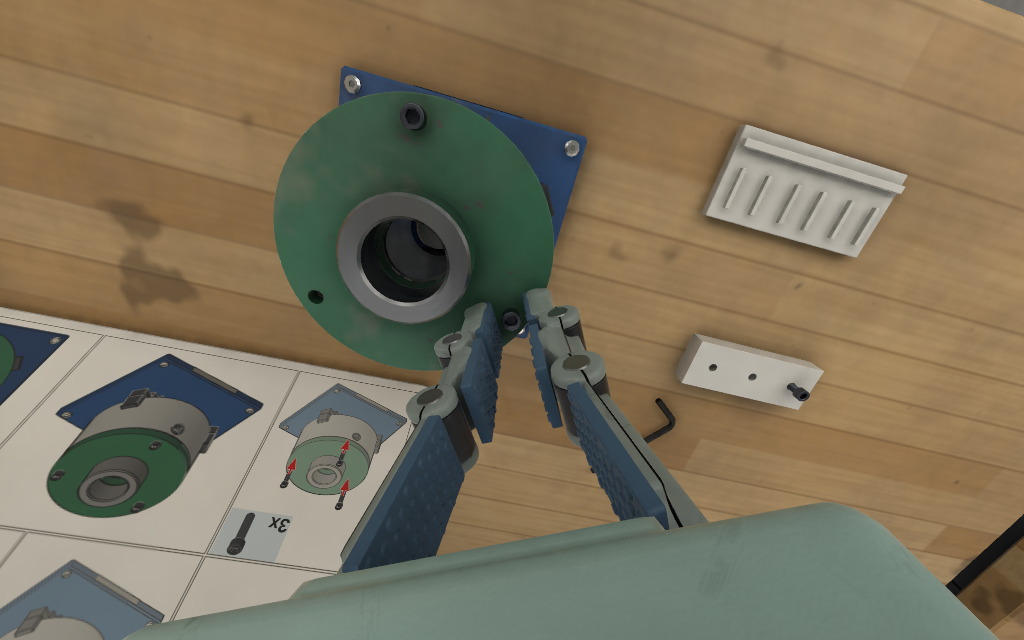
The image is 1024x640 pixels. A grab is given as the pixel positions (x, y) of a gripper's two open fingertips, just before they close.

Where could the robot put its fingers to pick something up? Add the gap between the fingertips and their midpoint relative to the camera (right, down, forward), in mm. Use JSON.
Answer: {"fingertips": [[770, 249], [832, 132]], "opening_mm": 82, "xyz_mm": [205, -89, 269]}

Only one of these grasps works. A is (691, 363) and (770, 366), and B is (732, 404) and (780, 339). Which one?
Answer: B

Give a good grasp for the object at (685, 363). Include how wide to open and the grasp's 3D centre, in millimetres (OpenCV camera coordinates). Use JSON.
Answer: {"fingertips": [[726, 398], [761, 336]], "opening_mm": 62, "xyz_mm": [199, 42, 324]}

